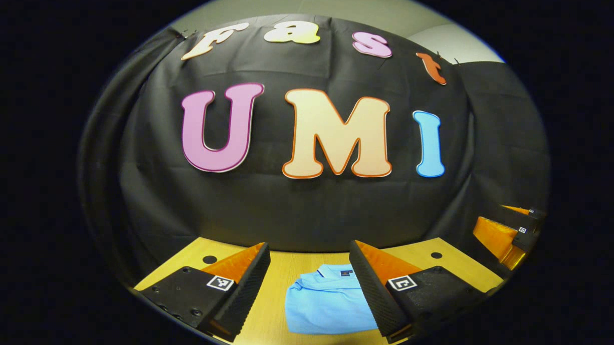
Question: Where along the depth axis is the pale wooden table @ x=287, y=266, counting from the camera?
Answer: 41.1cm

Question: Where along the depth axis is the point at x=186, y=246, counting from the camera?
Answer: 44.2cm

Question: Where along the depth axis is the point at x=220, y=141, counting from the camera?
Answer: 41.9cm

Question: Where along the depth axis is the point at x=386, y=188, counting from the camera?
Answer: 45.2cm

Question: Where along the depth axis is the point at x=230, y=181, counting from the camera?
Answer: 43.6cm

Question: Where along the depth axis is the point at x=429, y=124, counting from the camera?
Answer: 43.2cm

